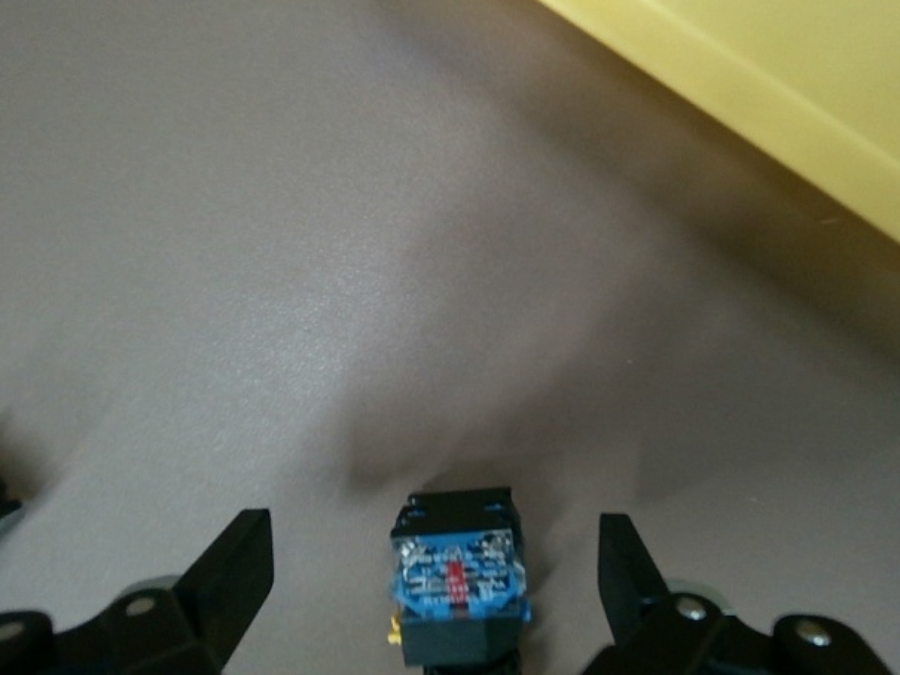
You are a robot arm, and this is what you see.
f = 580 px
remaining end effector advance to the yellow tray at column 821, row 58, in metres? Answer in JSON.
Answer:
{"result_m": 0.007}
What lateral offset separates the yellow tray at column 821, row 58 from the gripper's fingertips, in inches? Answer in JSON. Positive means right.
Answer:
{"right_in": 4.1}
